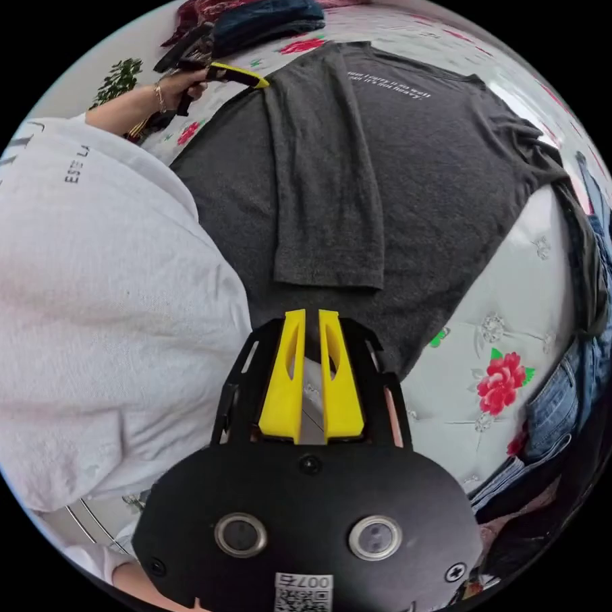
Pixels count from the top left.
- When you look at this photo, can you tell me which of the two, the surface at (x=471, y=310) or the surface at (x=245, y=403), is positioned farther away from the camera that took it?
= surface at (x=471, y=310)
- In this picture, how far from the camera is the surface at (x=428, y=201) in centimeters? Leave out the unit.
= 16.1
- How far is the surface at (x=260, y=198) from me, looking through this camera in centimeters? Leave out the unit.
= 22.3
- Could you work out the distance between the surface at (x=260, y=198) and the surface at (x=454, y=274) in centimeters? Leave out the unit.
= 24.4
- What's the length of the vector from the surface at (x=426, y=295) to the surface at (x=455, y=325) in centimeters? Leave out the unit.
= 4.7
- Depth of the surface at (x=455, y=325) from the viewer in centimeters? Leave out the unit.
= 16.1
